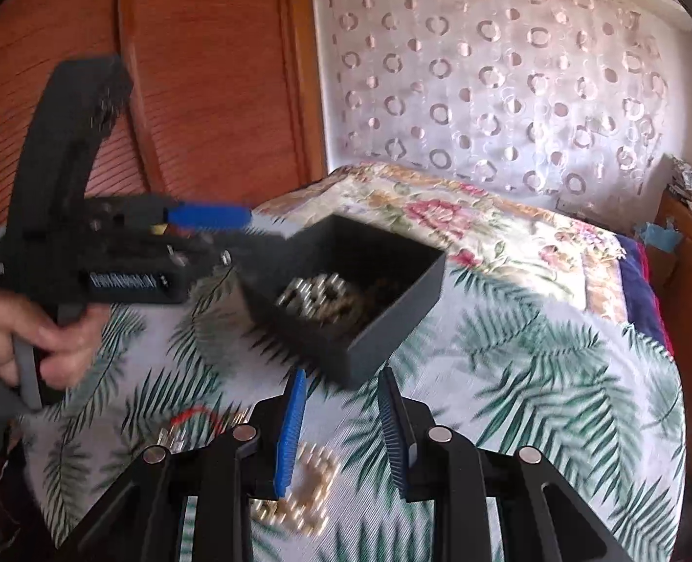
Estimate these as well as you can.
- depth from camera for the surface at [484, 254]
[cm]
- 83.1 centimetres
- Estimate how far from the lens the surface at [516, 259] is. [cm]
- 81.1 centimetres
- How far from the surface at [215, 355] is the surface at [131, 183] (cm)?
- 80.9 centimetres
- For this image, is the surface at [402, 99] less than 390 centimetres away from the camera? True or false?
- true
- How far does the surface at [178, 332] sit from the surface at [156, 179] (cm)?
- 74.7 centimetres
